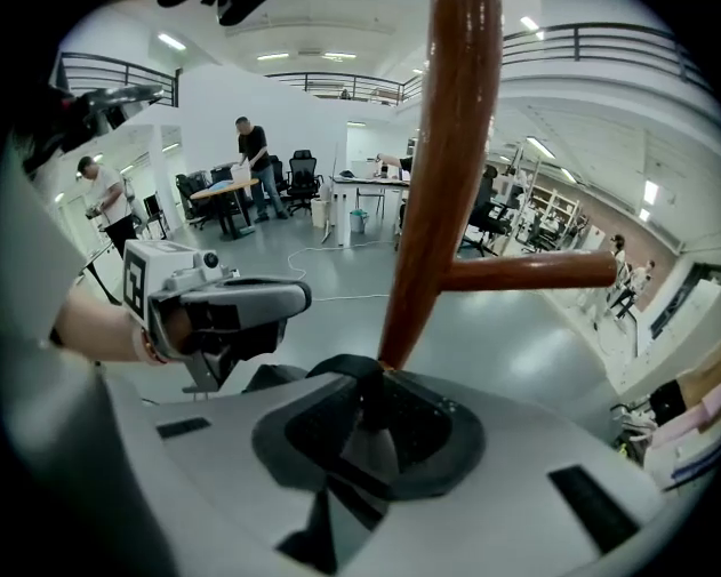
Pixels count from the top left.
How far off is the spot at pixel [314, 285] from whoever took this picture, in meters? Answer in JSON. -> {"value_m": 1.654}
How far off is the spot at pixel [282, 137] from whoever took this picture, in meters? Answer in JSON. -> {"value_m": 2.981}
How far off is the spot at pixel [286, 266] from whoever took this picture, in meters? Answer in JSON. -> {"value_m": 1.847}
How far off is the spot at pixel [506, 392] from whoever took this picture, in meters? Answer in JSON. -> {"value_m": 0.940}
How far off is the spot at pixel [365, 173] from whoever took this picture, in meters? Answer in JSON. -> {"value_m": 1.867}
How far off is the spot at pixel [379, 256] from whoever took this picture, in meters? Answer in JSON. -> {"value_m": 2.099}
